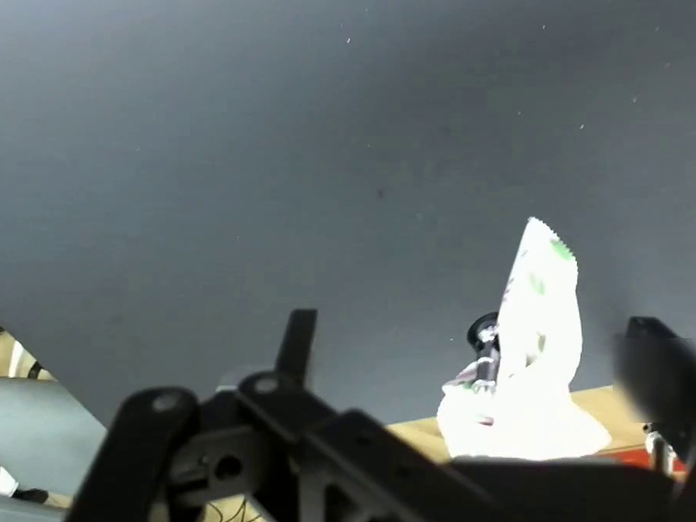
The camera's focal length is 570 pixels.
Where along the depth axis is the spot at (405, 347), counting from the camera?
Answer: It's 68.5 cm away.
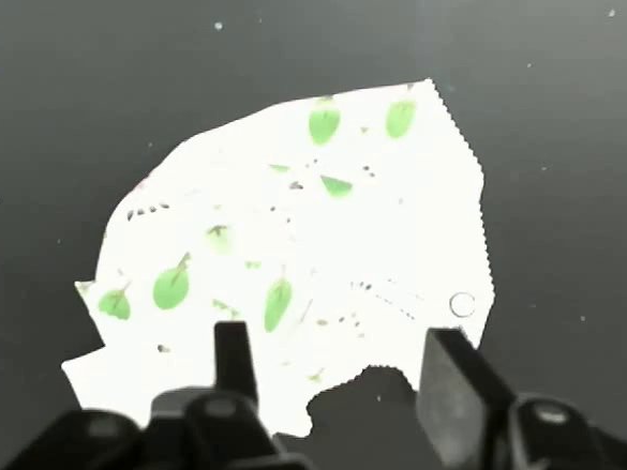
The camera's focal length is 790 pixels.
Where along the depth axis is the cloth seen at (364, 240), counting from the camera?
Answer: It's 31.6 cm away.
